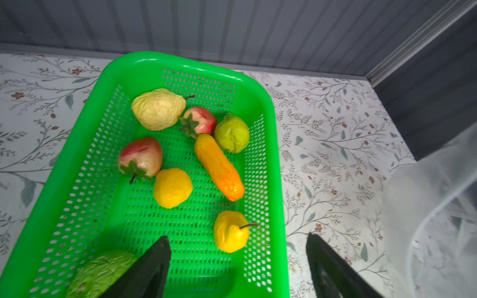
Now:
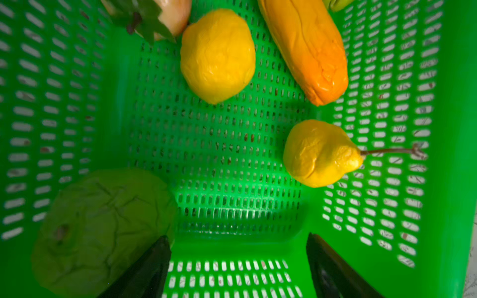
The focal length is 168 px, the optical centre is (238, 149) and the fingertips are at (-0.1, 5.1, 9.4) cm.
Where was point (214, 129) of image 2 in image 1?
[172, 221]
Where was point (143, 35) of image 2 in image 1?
[137, 179]
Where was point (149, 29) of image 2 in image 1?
[140, 177]
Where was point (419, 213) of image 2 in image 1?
[270, 258]
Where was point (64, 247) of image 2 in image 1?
[83, 294]
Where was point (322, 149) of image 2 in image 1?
[226, 228]
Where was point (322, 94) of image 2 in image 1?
[230, 196]
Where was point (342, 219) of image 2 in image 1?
[251, 274]
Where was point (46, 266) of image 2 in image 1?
out of view
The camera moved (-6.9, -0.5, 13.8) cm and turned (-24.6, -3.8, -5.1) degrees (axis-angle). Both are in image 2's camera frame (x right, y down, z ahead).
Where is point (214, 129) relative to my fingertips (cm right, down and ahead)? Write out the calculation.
Same point in image 1: (172, 221)
Lens distortion: small, but non-square pixels can throw off triangulation
Estimated depth ≈ 15.6 cm
Right of the camera ≈ -2.2 cm
Down from the camera ≈ -1.7 cm
From the fingertips = (right, down, depth) − fingertips = (-2.2, -1.7, 15.6) − (-0.1, 5.1, 9.4) = (-2.1, -6.8, 6.2) cm
Between the fingers? no
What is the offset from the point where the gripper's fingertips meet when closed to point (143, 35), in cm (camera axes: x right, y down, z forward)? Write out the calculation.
Same point in image 1: (137, 179)
Lens distortion: small, but non-square pixels can throw off triangulation
Estimated depth ≈ 12.6 cm
Right of the camera ≈ -7.2 cm
Down from the camera ≈ -8.0 cm
From the fingertips = (right, down, depth) − fingertips = (-7.2, -8.0, 12.6) − (-0.1, 5.1, 9.4) = (-7.1, -13.1, 3.2) cm
Between the fingers? no
